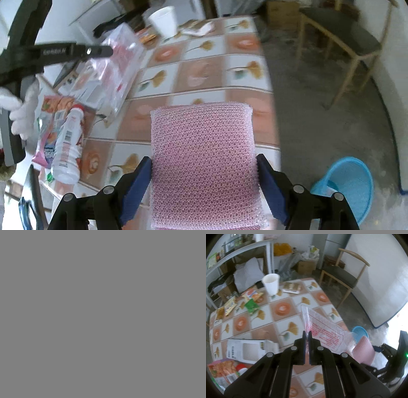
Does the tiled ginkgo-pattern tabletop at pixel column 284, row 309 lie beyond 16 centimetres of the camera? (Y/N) Y
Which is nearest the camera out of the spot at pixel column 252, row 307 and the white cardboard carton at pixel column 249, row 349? The white cardboard carton at pixel column 249, row 349, I think.
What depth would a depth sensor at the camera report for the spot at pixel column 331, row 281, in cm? Close to 133.3 centimetres.
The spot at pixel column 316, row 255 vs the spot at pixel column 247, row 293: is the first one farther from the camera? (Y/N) Y
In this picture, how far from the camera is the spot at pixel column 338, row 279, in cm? I'd say 68.0 centimetres.
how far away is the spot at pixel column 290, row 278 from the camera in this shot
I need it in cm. Roughly 98.0 centimetres from the viewpoint.
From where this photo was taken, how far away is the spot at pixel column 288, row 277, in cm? Close to 95.6 centimetres.
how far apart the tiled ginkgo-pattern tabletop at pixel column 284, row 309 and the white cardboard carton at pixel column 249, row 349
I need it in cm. roughly 19.8 centimetres
